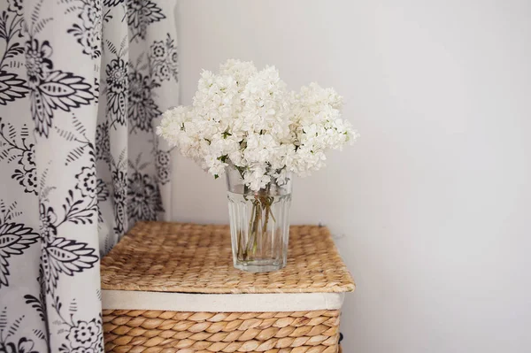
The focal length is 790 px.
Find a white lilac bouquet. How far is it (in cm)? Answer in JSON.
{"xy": [257, 125], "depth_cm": 98.7}
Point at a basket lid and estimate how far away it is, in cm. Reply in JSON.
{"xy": [214, 262], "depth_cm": 113.0}
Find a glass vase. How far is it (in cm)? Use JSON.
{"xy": [258, 223], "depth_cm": 107.9}
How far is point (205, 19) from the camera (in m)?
1.293
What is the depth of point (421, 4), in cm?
125.9
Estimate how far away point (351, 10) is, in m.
1.269
